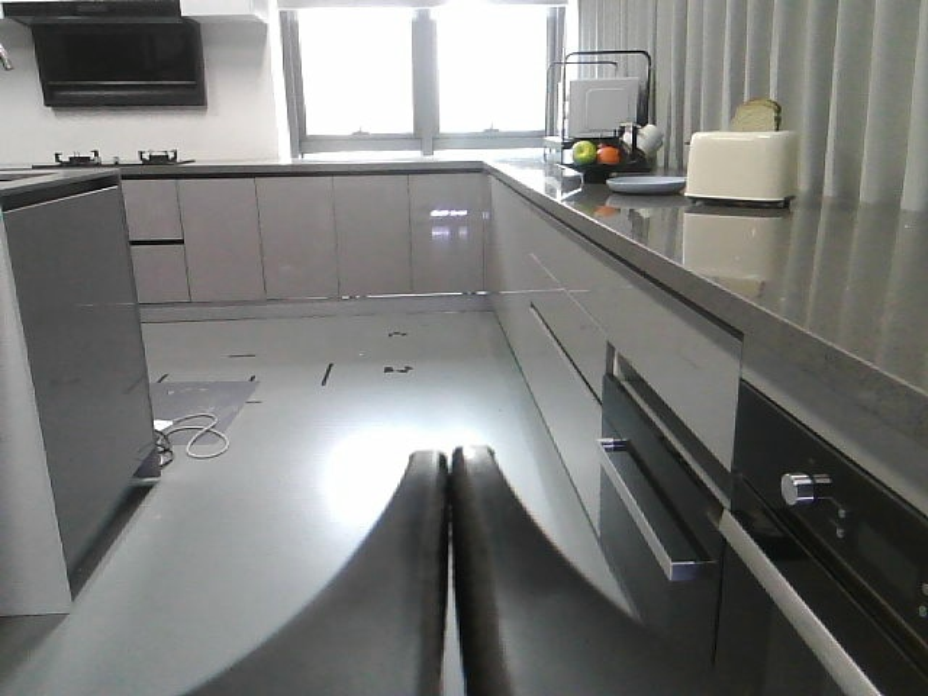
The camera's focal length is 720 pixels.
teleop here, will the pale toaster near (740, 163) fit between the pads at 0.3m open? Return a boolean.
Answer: True
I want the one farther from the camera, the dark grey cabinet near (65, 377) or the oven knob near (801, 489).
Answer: The dark grey cabinet
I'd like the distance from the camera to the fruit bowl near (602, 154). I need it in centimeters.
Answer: 224.1cm
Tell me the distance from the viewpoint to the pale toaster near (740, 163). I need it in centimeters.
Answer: 153.3cm
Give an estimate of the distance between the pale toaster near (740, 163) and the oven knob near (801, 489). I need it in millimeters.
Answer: 998mm
